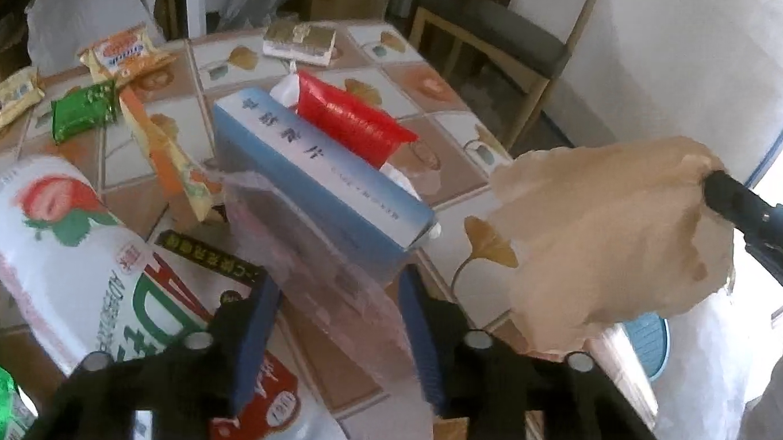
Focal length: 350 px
Operator: Tell me if the blue-and-white box is wider than 2 centimetres. Write 1 for yes and 0 for no.
Robot: 1
Operator: please estimate depth for the blue-and-white box
No need to be exact.
Robot: 15 centimetres
